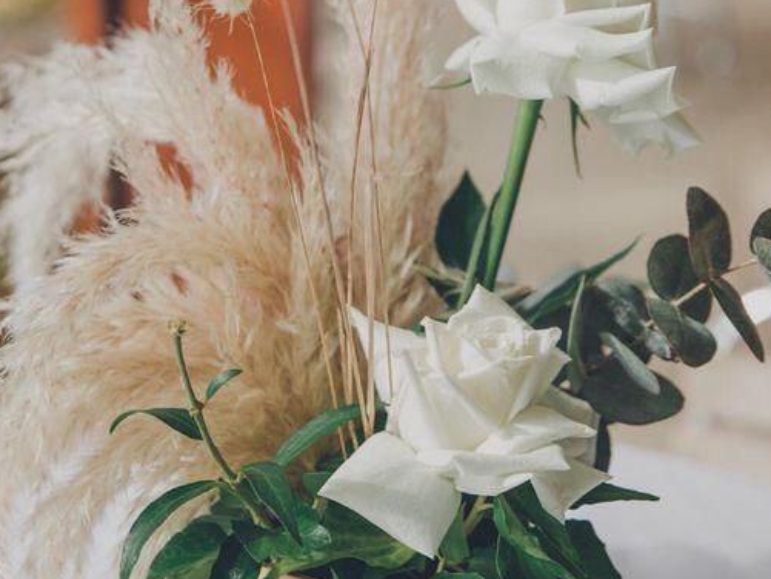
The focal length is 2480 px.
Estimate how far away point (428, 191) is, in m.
0.98
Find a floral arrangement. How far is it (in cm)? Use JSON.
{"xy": [322, 331], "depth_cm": 93.2}
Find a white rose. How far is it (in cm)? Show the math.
Location: (465, 422)
Edges: (339, 502), (564, 361)
Apparent size = √((564 - 339)² + (502 - 361)²) = 266 px
Physical size ≈ 9.1 cm
Distance from the camera = focal length × physical size / apparent size = 2480 × 9.1 / 266 = 84.8 cm
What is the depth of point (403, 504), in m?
0.84
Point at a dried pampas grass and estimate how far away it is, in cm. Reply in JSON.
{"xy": [173, 271], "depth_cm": 93.4}
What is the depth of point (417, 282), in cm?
98.4
